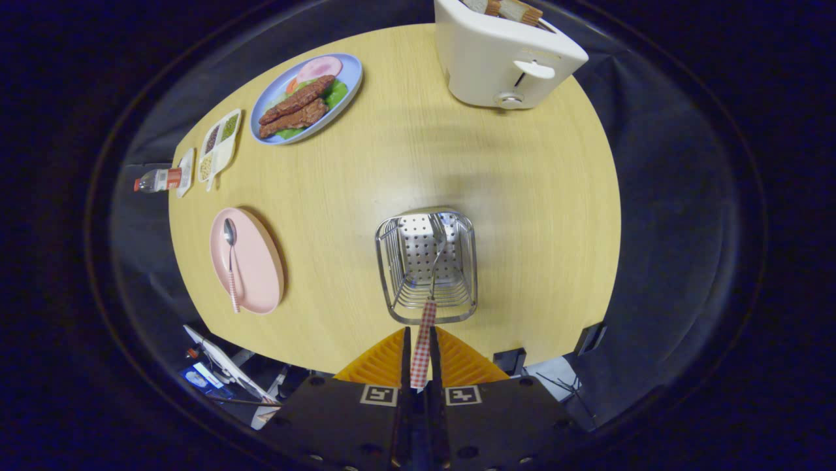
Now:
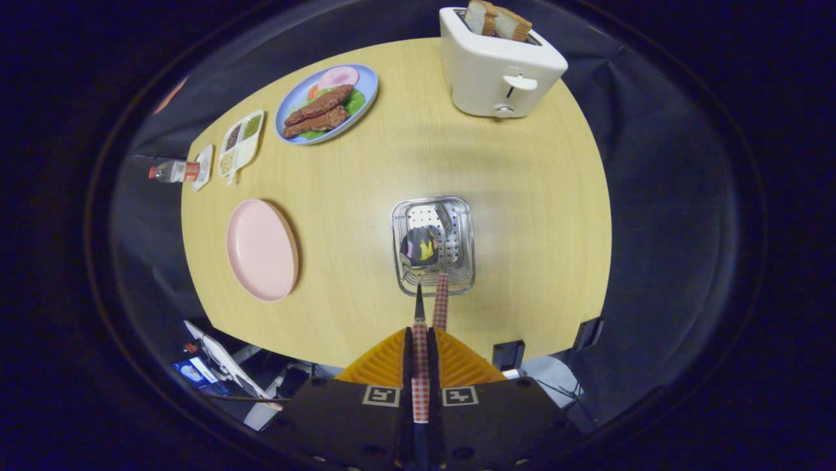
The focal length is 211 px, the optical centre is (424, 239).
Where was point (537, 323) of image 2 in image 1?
[539, 330]
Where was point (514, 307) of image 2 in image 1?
[515, 316]
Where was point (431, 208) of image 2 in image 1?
[424, 216]
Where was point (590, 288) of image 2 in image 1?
[594, 293]
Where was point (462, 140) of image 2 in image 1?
[460, 133]
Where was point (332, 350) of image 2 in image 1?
[325, 355]
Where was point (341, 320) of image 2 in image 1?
[334, 331]
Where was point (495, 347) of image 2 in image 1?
[495, 355]
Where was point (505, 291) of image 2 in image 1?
[507, 301]
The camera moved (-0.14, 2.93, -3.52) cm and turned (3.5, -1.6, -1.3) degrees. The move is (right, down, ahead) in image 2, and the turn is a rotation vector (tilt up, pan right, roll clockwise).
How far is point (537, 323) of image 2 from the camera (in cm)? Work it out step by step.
Match in image 1: (539, 330)
Lens distortion: too large to triangulate
Depth by eye: about 30.7 cm
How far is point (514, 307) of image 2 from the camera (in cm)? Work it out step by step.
Match in image 1: (515, 316)
Lens distortion: too large to triangulate
Depth by eye: about 30.7 cm
